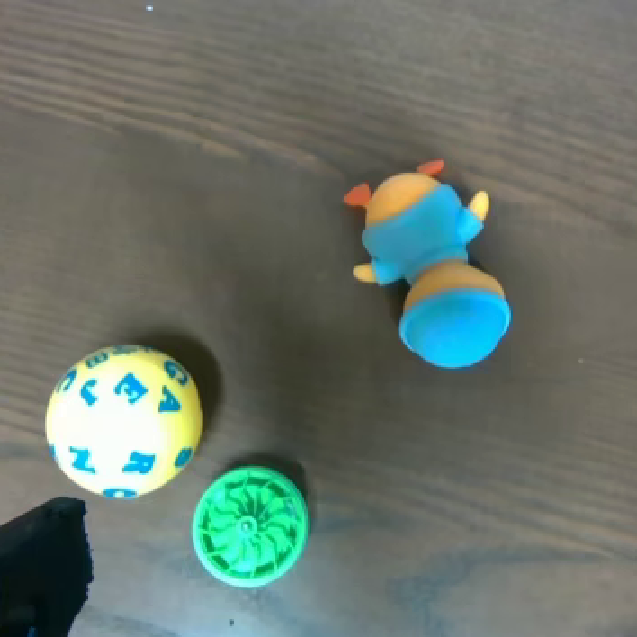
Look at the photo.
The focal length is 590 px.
1. If a vertical line swept across the image from right to left, which would it hit last: the yellow lettered ball or the green disc? Return JSON.
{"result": "the yellow lettered ball"}
2. Turned a quarter turn clockwise, would the green disc sit above the yellow lettered ball in the picture? Return JSON.
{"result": "no"}
